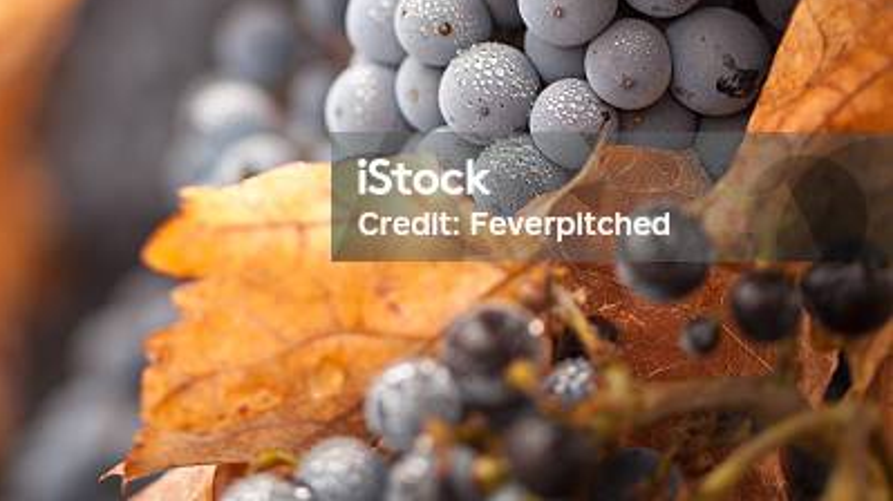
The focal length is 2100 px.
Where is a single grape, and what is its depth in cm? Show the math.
Location: (717, 61)
Opposite edges: (706, 7), (728, 112)
Size in the image = sqrt((728 - 706)^2 + (112 - 7)^2) = 107 px
Actual size: about 1.3 cm
Depth = focal length * actual size / size in the image = 2100 * 1.3 / 107 = 25.5 cm
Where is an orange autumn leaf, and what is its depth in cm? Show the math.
Location: (278, 325)
Opposite edges: (126, 459), (506, 267)
Size in the image = sqrt((506 - 126)^2 + (459 - 267)^2) = 426 px
Actual size: about 5.4 cm
Depth = focal length * actual size / size in the image = 2100 * 5.4 / 426 = 26.6 cm
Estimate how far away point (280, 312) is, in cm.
26.7
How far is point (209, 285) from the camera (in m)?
0.27
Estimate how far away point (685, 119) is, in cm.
26.6
